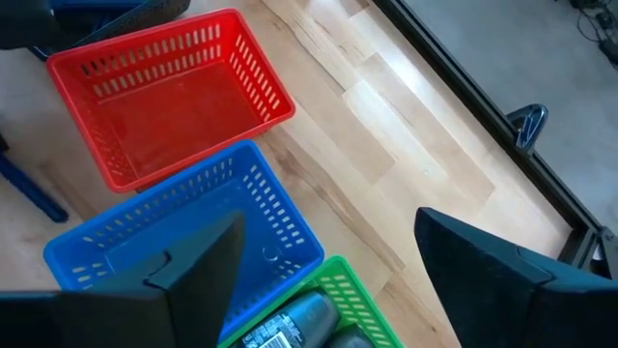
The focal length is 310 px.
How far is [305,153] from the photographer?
32.7 centimetres

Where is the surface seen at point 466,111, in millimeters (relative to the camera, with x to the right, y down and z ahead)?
(207, -81, 411)

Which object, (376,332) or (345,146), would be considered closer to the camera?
(376,332)

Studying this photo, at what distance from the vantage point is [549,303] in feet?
0.200

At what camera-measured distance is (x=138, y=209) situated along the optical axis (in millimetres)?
223

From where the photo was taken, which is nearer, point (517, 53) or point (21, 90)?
point (21, 90)

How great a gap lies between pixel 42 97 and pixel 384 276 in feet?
1.149

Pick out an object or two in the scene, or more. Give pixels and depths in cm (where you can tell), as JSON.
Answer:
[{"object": "grey mini bottle", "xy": [300, 324], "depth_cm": 21.0}, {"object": "blue tray", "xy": [174, 215], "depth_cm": 27.1}, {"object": "green tray", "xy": [332, 289]}]

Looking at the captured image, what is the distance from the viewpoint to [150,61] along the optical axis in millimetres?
274

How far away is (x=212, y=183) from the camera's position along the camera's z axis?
0.275 meters

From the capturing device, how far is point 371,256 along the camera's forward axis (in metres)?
0.318

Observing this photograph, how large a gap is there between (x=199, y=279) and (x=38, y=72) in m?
0.306

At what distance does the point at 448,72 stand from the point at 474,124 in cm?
7.5

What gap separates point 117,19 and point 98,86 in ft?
0.185

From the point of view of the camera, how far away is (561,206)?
0.406m

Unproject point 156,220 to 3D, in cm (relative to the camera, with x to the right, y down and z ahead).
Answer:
(-12.7, 3.9, 26.2)

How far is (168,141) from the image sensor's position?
28.5 cm

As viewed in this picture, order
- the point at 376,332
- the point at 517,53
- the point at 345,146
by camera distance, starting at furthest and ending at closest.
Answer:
the point at 517,53
the point at 345,146
the point at 376,332
